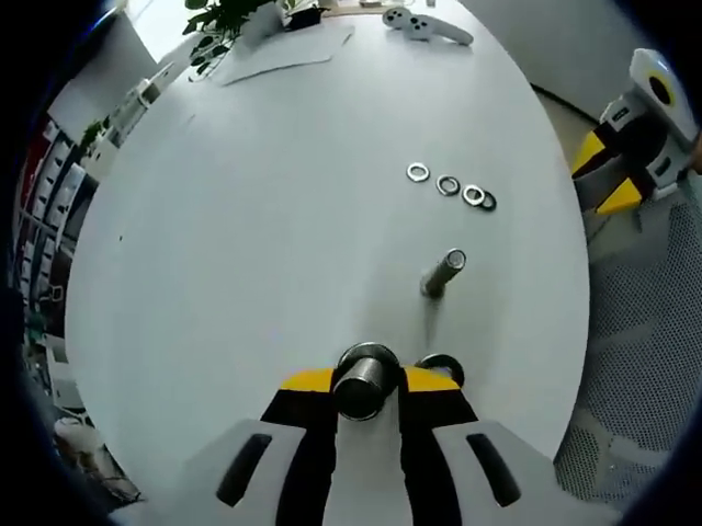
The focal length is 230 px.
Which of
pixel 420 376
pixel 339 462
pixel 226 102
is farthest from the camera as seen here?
pixel 226 102

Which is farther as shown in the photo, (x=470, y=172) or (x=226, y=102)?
(x=226, y=102)

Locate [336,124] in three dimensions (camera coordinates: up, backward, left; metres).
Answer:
(0.144, -0.203, 0.028)

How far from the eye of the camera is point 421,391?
0.251 feet

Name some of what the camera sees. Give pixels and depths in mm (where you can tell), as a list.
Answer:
- white game controller (425, 22)
- white oval tabletop (274, 196): 185 mm
- dark metal washer (440, 366): 134 mm
- upright threaded metal stud (364, 379): 83 mm
- green potted plant (225, 22)

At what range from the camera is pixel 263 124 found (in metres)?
0.221

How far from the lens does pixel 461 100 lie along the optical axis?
20.1 cm

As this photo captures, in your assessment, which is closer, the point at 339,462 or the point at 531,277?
the point at 339,462

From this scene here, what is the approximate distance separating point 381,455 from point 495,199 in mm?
212

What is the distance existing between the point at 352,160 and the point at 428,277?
121 mm

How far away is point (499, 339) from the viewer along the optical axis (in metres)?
0.135

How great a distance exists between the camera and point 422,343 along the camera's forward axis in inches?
5.54

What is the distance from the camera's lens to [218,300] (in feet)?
0.538

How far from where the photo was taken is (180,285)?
0.173 m

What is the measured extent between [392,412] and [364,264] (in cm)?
10.3

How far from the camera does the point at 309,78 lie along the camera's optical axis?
0.244 metres

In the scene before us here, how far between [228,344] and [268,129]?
227 mm

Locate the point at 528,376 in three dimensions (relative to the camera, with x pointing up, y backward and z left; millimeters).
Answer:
(-80, -123, -120)
